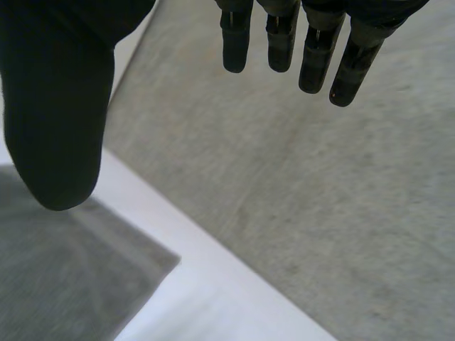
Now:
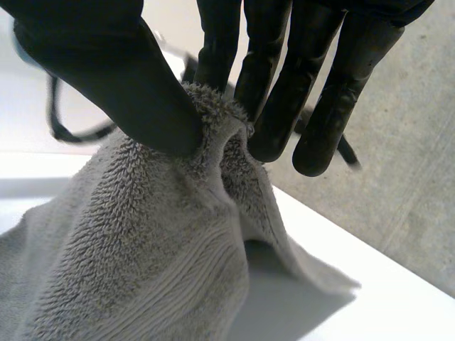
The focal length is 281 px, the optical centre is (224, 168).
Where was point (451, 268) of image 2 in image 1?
[260, 252]
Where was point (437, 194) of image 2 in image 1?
[260, 194]
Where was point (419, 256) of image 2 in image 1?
[242, 243]
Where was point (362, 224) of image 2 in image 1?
[205, 214]
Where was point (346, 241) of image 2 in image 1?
[187, 230]
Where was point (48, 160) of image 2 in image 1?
out of view
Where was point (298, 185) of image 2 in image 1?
[156, 174]
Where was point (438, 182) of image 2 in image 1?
[262, 184]
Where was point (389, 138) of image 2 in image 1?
[234, 143]
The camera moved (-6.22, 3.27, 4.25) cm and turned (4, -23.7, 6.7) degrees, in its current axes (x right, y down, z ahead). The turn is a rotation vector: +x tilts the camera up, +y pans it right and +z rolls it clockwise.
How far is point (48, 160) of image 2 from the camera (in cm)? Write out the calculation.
Same point in image 1: out of view, so can't triangulate
Depth ≈ 67.4 cm
